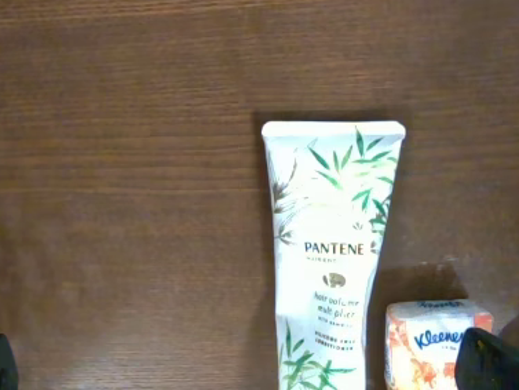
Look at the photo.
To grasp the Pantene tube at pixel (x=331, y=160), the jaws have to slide right.
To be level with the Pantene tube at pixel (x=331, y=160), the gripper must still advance 15.3 cm.
